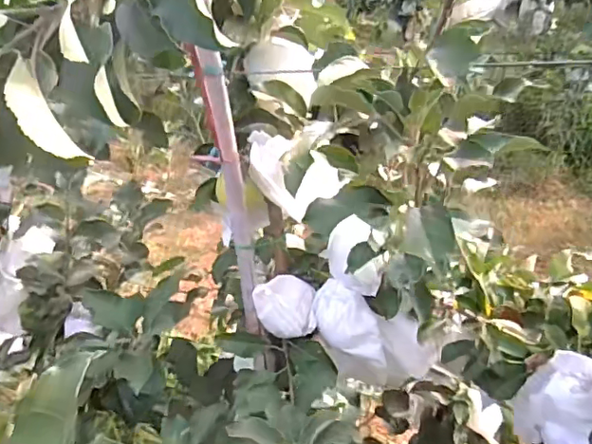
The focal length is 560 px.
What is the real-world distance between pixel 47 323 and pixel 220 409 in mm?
455

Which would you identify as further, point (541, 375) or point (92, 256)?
point (92, 256)

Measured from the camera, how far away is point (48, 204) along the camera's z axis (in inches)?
39.75

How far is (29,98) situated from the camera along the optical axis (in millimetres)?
219

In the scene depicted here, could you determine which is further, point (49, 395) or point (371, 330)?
point (371, 330)

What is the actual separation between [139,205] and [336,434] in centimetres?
53.7

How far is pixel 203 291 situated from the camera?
3.593 feet

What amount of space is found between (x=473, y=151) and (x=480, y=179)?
45.4 centimetres

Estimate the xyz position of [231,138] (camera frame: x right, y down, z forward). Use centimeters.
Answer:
(-7.6, -10.0, 67.2)

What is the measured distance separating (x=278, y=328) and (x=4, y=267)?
1.973ft

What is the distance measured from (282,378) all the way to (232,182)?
315 mm

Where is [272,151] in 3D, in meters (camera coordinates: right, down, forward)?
(-0.031, -0.094, 0.751)

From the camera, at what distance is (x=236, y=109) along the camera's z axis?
0.795m

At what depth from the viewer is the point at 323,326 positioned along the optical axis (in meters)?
0.773

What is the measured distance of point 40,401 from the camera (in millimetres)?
415

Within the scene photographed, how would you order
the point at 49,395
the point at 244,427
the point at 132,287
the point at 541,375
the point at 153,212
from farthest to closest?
1. the point at 132,287
2. the point at 153,212
3. the point at 541,375
4. the point at 244,427
5. the point at 49,395

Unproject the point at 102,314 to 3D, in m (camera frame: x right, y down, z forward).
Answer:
(-0.278, 0.133, 0.813)

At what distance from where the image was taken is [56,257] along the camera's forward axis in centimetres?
93.5

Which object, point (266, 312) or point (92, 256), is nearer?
point (266, 312)

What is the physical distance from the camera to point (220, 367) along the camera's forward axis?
1018 mm

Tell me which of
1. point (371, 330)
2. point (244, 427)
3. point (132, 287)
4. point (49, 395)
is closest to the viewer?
point (49, 395)

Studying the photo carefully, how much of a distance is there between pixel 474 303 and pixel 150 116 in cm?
55.6

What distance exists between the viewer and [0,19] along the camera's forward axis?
0.244 metres
